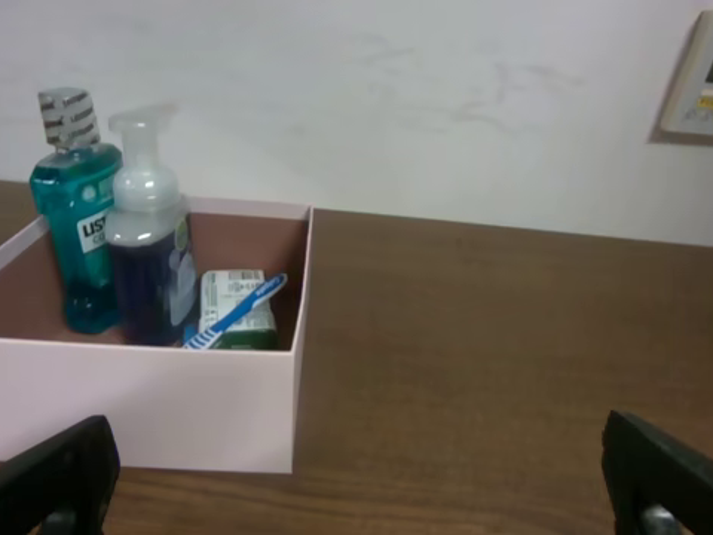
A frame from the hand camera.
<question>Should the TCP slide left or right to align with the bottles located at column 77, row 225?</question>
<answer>left</answer>
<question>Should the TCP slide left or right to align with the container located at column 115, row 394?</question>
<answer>left</answer>
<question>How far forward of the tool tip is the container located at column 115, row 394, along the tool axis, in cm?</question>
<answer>~12.3 cm</answer>
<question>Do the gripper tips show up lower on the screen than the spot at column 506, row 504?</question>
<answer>no</answer>
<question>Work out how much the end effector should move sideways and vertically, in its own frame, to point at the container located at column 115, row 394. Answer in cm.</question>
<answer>12.0 cm to the left; 9.1 cm down</answer>
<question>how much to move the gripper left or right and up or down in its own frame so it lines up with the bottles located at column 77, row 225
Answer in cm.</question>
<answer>18.7 cm to the left; 4.0 cm down</answer>
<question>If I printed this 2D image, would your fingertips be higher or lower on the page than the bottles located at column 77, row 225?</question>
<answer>lower</answer>
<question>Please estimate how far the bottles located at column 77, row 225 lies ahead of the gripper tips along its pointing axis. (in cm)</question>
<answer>~23.8 cm</answer>
